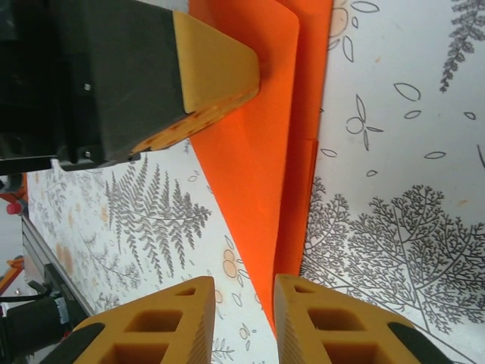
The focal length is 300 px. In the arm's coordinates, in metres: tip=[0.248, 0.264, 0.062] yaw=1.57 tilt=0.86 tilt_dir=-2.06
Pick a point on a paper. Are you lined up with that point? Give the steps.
Paper: pixel (257, 151)
Where the gripper would land if lowered vertically: (327, 252)
Error right in the picture ~ -0.037 m
Error up in the picture ~ 0.043 m
Picture right, in the arm's axes = (cos(yaw), sin(yaw)) = (cos(1.57), sin(1.57)) = (0.001, 1.000)
Picture up, in the arm's axes = (-sin(yaw), cos(yaw)) = (-1.000, 0.001)
Move = error right * picture right + error up * picture up = -0.037 * (0.001, 1.000) + 0.043 * (-1.000, 0.001) = (-0.043, -0.037) m
Target = tip + move = (0.248, 0.264) + (-0.043, -0.037) = (0.205, 0.227) m
Length of the move = sqrt((-0.043)**2 + (-0.037)**2) = 0.057 m
Lined up (within 0.02 m)? 0.057 >= 0.02, so no
